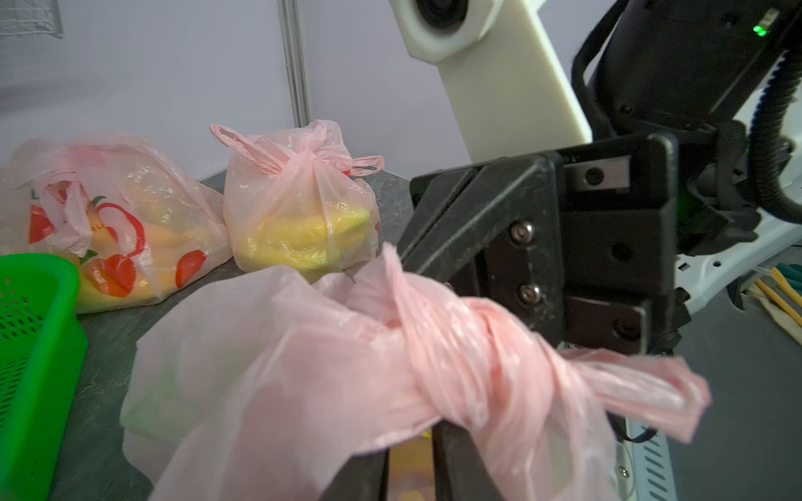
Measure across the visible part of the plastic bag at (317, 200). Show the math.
Actual size ≈ 20.1 cm
Opposite edges: (224, 204), (374, 198)
Apparent size = sqrt((374 - 224)^2 + (204 - 198)^2) = 150 px
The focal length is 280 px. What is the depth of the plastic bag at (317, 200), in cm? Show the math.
Depth = focal length * actual size / apparent size = 280 * 20.1 / 150 = 37.5 cm
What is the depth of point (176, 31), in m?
0.489
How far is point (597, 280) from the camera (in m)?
0.091
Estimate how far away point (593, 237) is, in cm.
8.7
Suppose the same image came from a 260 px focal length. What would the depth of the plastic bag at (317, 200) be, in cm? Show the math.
Depth = focal length * actual size / apparent size = 260 * 20.1 / 150 = 34.8 cm
